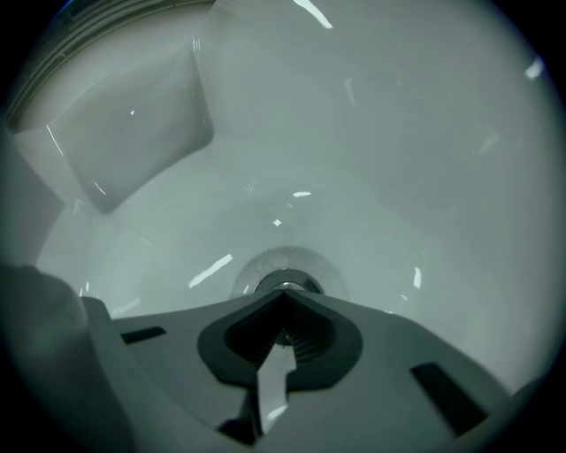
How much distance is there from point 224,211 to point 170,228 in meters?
0.181

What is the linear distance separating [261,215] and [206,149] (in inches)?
12.01

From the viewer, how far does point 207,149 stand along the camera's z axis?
369 mm

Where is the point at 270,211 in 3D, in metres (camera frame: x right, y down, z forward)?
(-0.036, -0.030, 0.331)

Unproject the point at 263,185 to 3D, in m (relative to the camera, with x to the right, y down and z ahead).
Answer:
(-0.057, -0.103, 0.342)

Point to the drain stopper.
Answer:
(286, 281)

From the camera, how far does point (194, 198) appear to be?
0.337 metres

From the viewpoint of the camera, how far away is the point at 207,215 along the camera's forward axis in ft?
1.077

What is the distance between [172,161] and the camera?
35.3cm

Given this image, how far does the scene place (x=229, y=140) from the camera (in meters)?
0.369

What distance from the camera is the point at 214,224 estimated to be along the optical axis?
325mm

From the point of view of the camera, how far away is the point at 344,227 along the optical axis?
1.024 feet

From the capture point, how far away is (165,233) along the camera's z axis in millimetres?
314
